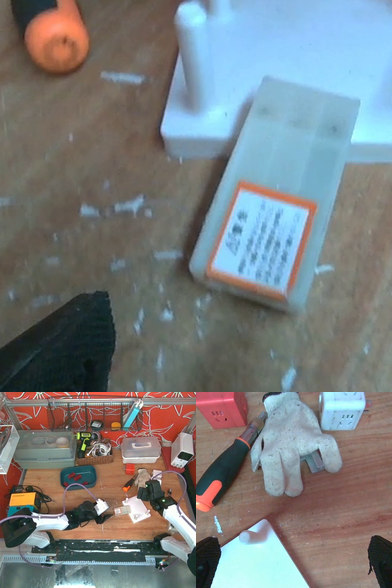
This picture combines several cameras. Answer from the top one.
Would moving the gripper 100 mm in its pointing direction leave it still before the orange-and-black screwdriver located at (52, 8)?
yep
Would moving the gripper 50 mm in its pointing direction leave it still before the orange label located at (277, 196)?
yep
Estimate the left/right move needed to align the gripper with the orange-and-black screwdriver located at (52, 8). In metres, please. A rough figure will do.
left: 0.11 m
